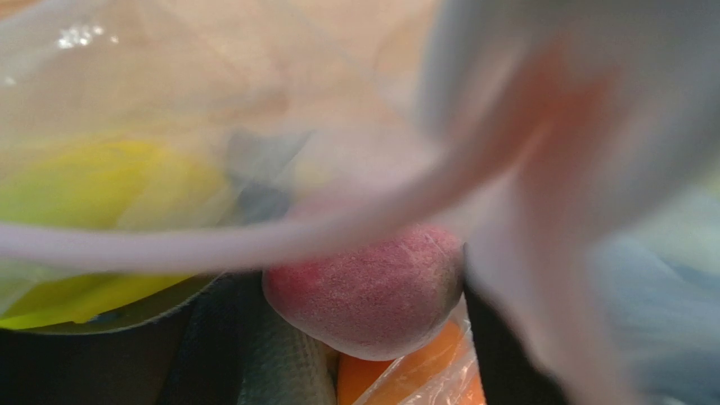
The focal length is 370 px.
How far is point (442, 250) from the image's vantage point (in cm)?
11.1

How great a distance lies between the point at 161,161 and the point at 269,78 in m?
0.080

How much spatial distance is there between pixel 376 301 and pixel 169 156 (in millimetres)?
155

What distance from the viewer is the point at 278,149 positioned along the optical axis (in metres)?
0.225

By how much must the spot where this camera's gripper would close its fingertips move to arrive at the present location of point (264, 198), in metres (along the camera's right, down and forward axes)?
(-0.059, -0.024, 0.068)

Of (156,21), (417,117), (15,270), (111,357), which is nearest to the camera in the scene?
(111,357)

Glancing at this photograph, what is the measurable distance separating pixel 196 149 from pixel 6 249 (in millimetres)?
95

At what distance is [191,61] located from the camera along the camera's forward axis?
0.207 metres

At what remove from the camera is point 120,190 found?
18.8cm

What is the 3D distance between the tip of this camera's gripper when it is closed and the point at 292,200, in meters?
0.091

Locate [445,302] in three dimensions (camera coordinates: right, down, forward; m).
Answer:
(0.023, 0.028, 0.105)

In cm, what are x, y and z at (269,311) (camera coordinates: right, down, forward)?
(-3.0, 3.3, 11.3)

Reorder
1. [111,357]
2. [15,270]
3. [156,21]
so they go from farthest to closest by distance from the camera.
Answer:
[156,21] > [15,270] > [111,357]

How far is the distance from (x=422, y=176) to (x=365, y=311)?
6.68 inches

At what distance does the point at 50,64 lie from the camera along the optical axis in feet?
0.585

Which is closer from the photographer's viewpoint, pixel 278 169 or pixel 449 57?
pixel 278 169

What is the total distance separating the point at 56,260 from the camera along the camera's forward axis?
172mm

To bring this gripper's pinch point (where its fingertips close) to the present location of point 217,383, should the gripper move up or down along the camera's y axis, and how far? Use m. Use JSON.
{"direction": "down", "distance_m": 0.018}

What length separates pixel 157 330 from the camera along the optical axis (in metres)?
0.061

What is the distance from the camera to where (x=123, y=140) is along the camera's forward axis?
18.9 centimetres

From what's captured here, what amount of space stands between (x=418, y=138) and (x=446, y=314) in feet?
0.587

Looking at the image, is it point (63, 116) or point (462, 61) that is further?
point (462, 61)

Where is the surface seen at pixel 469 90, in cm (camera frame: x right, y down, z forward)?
(8.0, -8.9, 28.1)

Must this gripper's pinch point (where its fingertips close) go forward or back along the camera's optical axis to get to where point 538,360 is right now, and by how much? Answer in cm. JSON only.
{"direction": "back", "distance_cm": 8.7}

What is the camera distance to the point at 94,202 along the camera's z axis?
182 millimetres

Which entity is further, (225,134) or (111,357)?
(225,134)

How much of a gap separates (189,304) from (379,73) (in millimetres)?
218
